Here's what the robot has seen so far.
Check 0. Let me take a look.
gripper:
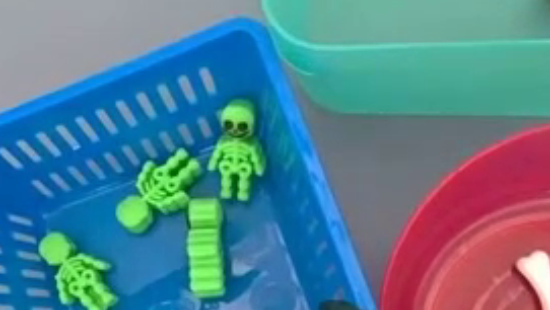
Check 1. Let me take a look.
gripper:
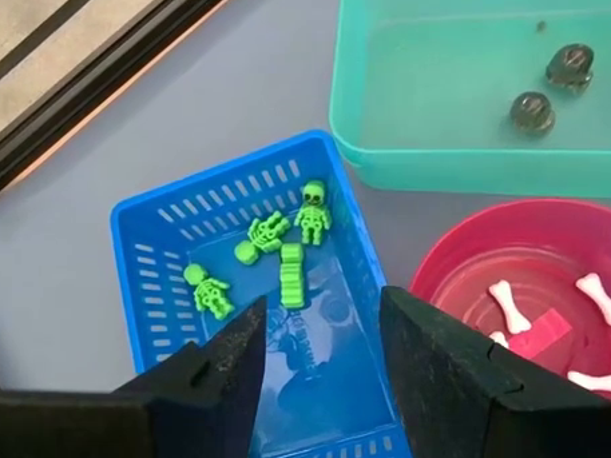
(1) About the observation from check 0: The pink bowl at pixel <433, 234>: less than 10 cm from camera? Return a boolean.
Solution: False
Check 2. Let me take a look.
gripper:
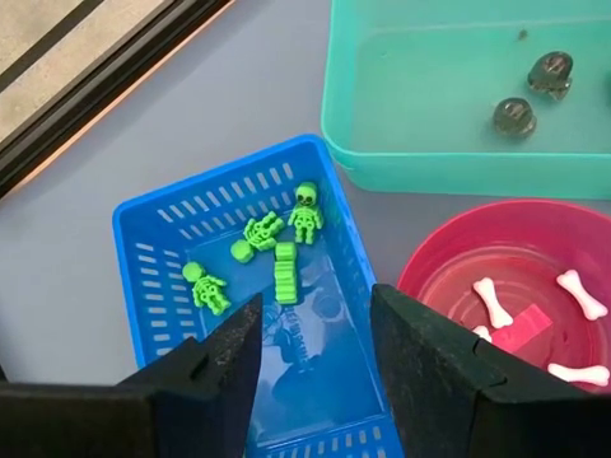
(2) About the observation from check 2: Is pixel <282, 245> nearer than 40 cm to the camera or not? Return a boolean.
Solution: True
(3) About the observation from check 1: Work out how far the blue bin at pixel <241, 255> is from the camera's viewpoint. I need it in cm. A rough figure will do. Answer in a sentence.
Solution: It's 23 cm away.
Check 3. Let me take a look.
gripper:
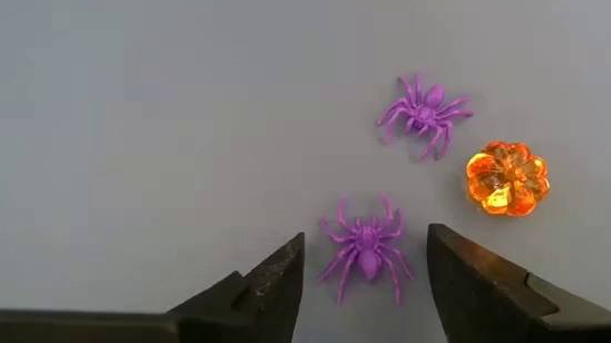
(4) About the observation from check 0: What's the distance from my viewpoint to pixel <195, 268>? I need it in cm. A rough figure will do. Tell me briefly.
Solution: Approximately 22 cm.
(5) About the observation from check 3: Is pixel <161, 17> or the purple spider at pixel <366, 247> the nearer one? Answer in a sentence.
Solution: The closer one is the purple spider at pixel <366, 247>.
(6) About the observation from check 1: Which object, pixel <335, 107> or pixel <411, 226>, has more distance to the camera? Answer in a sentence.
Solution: Pixel <411, 226>, it's more distant.
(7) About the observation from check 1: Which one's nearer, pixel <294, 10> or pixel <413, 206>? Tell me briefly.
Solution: Going with pixel <413, 206>.
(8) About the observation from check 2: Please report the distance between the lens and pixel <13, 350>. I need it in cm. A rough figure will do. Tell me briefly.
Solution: Maybe 25 cm.
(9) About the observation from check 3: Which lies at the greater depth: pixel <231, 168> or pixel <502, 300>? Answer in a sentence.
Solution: The farther one is pixel <231, 168>.
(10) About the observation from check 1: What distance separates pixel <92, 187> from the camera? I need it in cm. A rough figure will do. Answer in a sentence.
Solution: I'd say 27 cm.
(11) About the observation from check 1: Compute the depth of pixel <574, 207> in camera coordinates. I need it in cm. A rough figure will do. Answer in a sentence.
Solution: That's 19 cm.
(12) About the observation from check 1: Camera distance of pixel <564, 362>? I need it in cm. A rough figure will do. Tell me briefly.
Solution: Estimated at 21 cm.
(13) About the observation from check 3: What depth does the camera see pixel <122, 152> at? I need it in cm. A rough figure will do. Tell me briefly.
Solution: About 12 cm from the camera.
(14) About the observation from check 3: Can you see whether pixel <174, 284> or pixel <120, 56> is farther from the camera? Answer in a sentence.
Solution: Pixel <120, 56> is more distant.
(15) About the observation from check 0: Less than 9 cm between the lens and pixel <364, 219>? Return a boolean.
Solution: False
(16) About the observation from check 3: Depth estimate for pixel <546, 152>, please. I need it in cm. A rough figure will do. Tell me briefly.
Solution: About 12 cm.
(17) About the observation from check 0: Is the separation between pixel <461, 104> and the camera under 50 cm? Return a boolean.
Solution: True
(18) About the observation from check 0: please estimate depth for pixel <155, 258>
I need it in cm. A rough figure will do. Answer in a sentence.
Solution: I'd estimate 23 cm.
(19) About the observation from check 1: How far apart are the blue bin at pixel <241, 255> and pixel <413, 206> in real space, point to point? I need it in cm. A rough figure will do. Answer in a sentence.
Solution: They're about 10 cm apart.
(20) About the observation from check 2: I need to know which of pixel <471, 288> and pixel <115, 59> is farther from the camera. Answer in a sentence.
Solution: My answer is pixel <115, 59>.
